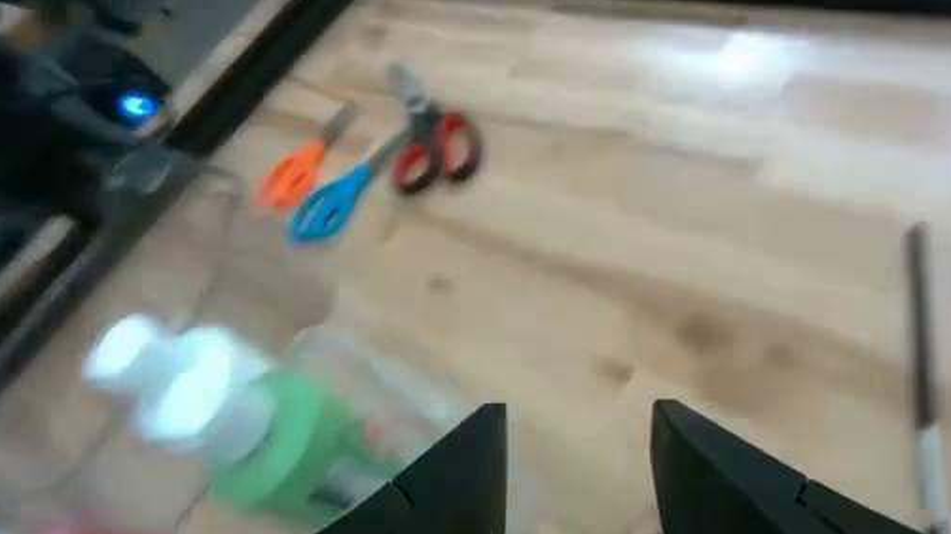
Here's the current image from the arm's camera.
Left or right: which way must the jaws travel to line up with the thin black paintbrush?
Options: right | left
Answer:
right
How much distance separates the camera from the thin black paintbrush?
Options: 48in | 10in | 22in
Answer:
10in
